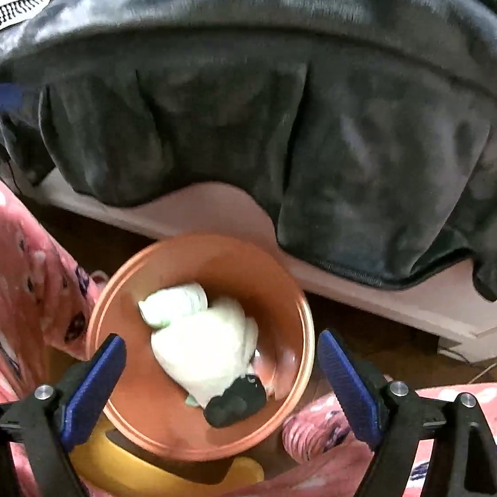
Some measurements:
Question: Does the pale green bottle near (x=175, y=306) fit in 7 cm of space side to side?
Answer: yes

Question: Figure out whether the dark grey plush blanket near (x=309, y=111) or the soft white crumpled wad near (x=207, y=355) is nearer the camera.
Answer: It's the dark grey plush blanket.

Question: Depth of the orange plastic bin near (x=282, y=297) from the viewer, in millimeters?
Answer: 292 mm.

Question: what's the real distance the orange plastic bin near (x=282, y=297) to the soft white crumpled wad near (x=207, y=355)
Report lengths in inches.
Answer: ~4.4 in

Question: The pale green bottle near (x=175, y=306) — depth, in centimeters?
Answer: 34.4 cm or so.

